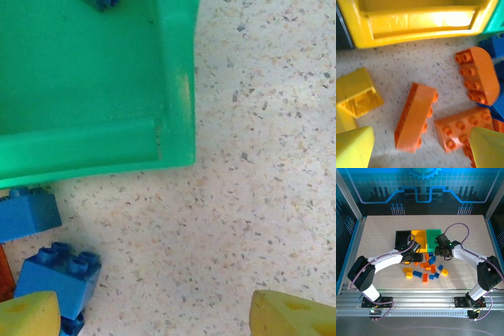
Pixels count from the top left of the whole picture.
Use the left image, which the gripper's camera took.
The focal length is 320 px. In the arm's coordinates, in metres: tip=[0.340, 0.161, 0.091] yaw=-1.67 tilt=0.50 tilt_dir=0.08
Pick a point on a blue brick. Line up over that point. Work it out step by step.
Blue brick: pixel (59, 279)
Spot straight below the gripper: (168, 257)
Offset right in the picture ≈ -0.049 m
Offset up in the picture ≈ -0.005 m
Picture right, in the arm's axes = (cos(yaw), sin(yaw)) = (cos(-1.67), sin(-1.67)) = (-0.099, -0.995)
Picture up, in the arm's axes = (-sin(yaw), cos(yaw)) = (0.995, -0.099)
Move = offset right * picture right + offset up * picture up = -0.049 * (-0.099, -0.995) + (-0.005) * (0.995, -0.099) = (0.000, 0.049) m
Target = tip + move = (0.340, 0.161) + (0.000, 0.049) = (0.340, 0.210) m
Length of the move = sqrt(0.000^2 + 0.049^2) = 0.049 m
Lined up before the move (within 0.02 m)? 0.049 >= 0.02, so no
